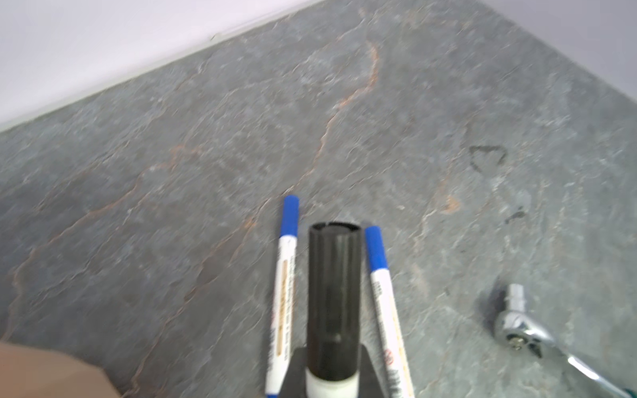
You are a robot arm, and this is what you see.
| farther item, pixel (37,74) vs pixel (594,55) | pixel (594,55) |
| camera proximity pixel (264,48) vs pixel (77,207) | pixel (77,207) |
| depth to pixel (559,288) | 21.5 cm |
| pixel (194,295) range from camera | 19.7 cm |
| pixel (194,295) distance from pixel (559,288) | 29.1 cm |
| distance camera to pixel (182,129) | 26.5 cm |
| pixel (594,55)–pixel (37,74) distance | 67.6 cm |
